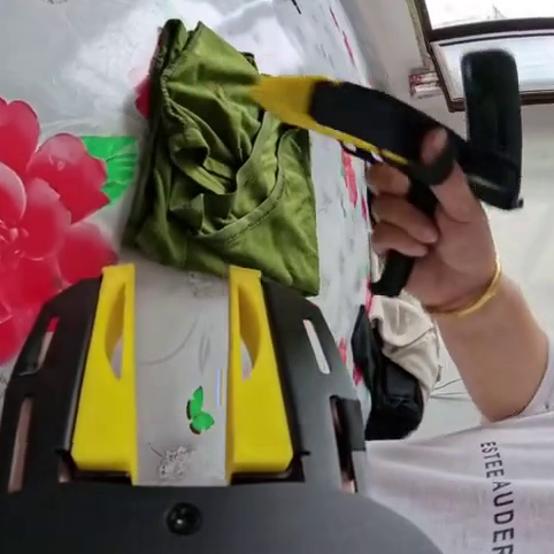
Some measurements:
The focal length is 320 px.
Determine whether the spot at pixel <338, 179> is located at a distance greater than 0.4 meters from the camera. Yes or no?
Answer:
Yes
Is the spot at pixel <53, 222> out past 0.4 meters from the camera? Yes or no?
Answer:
No
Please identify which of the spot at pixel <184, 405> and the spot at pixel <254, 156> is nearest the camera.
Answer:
spot at pixel <184, 405>
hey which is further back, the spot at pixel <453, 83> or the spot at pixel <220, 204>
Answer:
spot at pixel <453, 83>
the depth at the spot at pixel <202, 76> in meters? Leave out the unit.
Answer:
0.26
